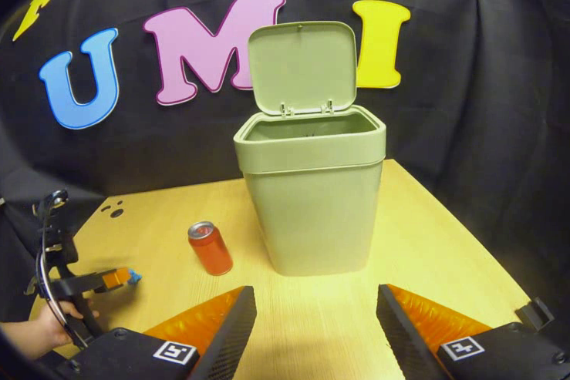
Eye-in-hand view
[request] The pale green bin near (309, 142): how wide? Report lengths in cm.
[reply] ~18.4 centimeters
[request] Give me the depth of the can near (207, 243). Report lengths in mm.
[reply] ~386 millimeters
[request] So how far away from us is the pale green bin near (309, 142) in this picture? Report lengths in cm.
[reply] ~27.7 centimeters
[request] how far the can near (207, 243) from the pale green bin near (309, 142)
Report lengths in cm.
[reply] ~26.4 centimeters
